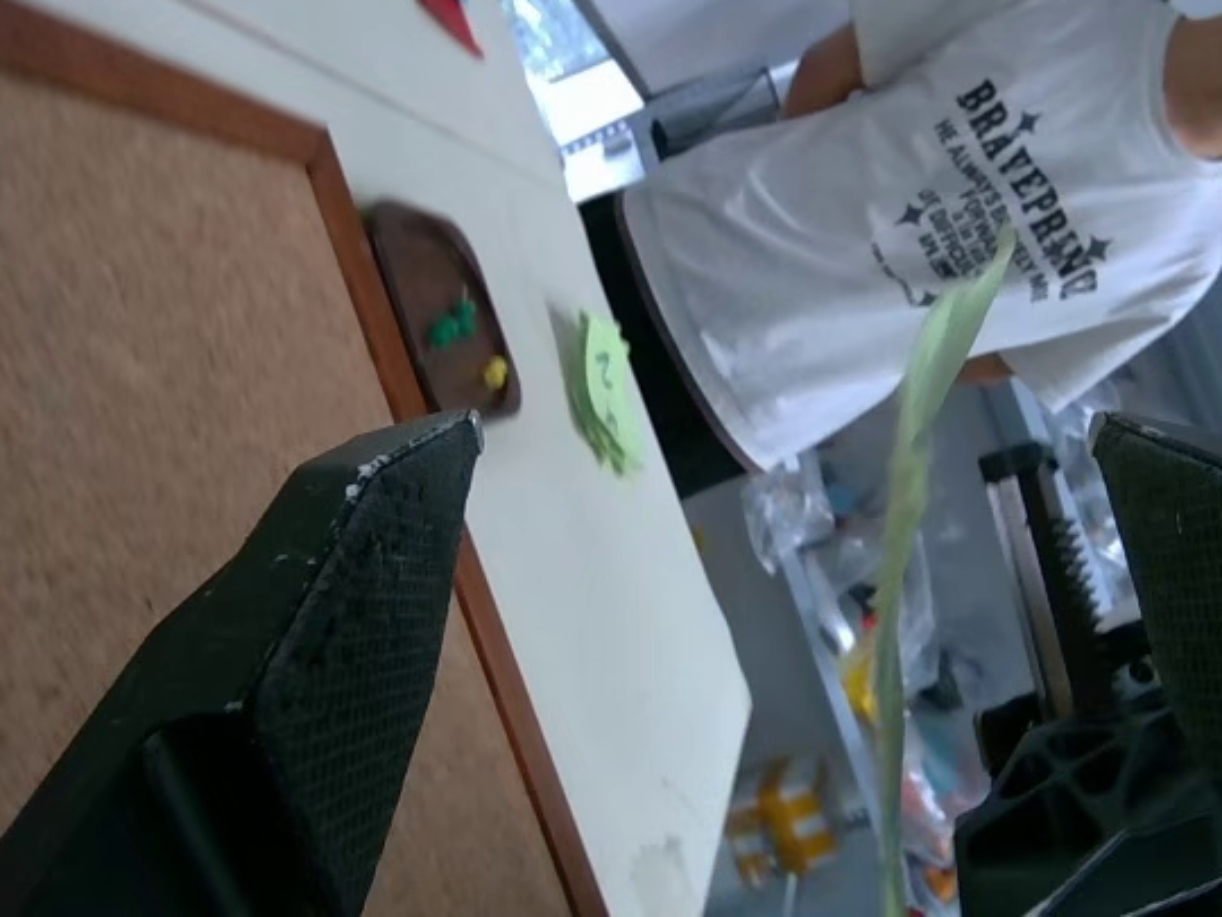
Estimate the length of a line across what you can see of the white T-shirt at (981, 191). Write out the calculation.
Actual size ≈ 52.1 cm
Opposite edges: (659, 306), (1166, 126)
Size in the image = √((1166 − 659)² + (306 − 126)²) = 538 px
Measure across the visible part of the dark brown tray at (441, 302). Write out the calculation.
Actual size ≈ 8.5 cm
Opposite edges: (406, 204), (482, 418)
Size in the image = √((482 − 406)² + (418 − 204)²) = 227 px
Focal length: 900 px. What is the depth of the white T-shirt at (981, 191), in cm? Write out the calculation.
Distance from the camera = focal length × actual size / size in the image = 900 × 52.1 / 538 = 87.2 cm
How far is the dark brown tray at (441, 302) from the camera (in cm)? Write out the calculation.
Distance from the camera = focal length × actual size / size in the image = 900 × 8.5 / 227 = 33.7 cm
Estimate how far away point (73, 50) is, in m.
0.19
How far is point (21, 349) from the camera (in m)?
0.15
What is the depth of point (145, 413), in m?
0.18
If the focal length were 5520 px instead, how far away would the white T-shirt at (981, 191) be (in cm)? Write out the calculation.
Distance from the camera = focal length × actual size / size in the image = 5520 × 52.1 / 538 = 534.6 cm
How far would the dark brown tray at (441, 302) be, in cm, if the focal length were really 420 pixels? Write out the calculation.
Distance from the camera = focal length × actual size / size in the image = 420 × 8.5 / 227 = 15.7 cm
